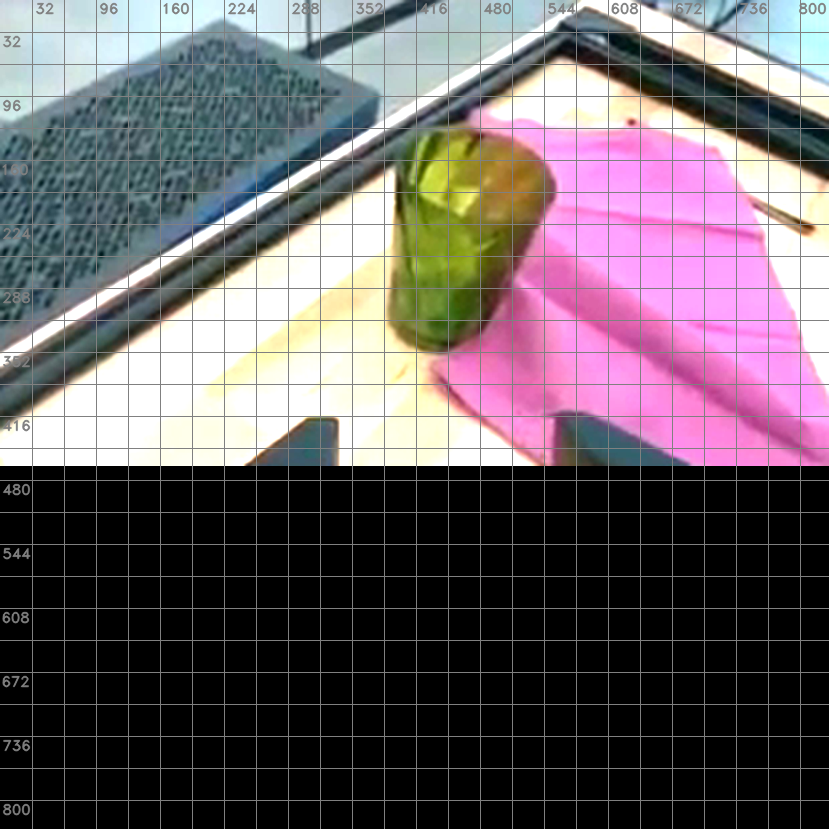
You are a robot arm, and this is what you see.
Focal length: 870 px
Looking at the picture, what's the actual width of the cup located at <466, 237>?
7.4 cm
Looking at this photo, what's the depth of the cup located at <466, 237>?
46.2 cm
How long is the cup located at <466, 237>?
13.0 cm
